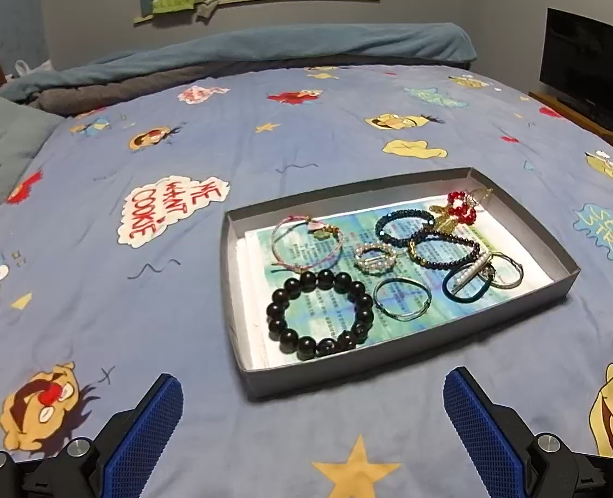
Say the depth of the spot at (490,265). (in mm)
282

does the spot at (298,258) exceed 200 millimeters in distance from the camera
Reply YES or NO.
YES.

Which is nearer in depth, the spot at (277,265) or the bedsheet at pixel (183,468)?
bedsheet at pixel (183,468)

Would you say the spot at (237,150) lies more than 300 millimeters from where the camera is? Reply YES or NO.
YES.

